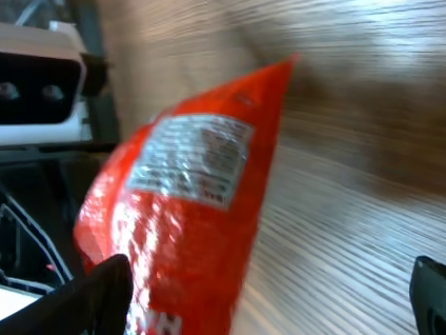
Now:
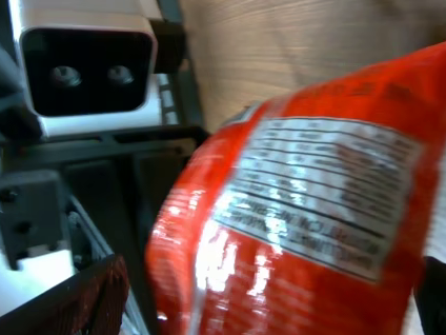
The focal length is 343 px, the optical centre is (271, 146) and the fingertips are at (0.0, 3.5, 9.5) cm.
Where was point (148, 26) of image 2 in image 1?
[79, 57]
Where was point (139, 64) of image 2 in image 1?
[69, 85]
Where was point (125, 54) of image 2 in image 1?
[59, 76]
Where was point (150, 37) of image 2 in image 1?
[80, 65]
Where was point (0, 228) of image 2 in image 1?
out of view
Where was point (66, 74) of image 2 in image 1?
[7, 89]
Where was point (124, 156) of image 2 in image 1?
[51, 160]
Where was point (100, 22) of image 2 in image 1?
[40, 51]
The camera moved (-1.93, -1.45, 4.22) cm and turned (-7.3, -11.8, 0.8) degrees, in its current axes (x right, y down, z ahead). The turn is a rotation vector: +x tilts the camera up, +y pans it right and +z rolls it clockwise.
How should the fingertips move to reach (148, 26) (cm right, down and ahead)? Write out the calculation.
In image 1: (79, 57)
Lens distortion: small
Without the rotation = (79, 57) rotated by (7.3, 11.8, -0.8) degrees = (156, 21)
Disparity in x = 156 - 148 = 8 px, too small to triangulate
Depth ≈ 12.4 cm
Right of the camera = (x - centre x) * depth / focal length = (148 - 271) * 12.4 / 343 = -4.4 cm
Down from the camera = (y - centre y) * depth / focal length = (26 - 146) * 12.4 / 343 = -4.3 cm
From the fingertips = (right, down, depth) - fingertips = (-4.4, -4.3, 12.4) - (0.0, 3.5, 9.5) = (-4.4, -7.8, 2.9) cm
Between the fingers? no
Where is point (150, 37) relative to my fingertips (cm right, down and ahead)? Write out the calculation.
In image 1: (80, 65)
Lens distortion: small
Without the rotation = (80, 65) rotated by (7.3, 11.8, -0.8) degrees = (158, 29)
Disparity in x = 158 - 150 = 8 px, too small to triangulate
Depth ≈ 12.3 cm
Right of the camera = (x - centre x) * depth / focal length = (150 - 271) * 12.3 / 343 = -4.3 cm
Down from the camera = (y - centre y) * depth / focal length = (37 - 146) * 12.3 / 343 = -3.9 cm
From the fingertips = (right, down, depth) - fingertips = (-4.3, -3.9, 12.3) - (0.0, 3.5, 9.5) = (-4.3, -7.4, 2.8) cm
Between the fingers? no
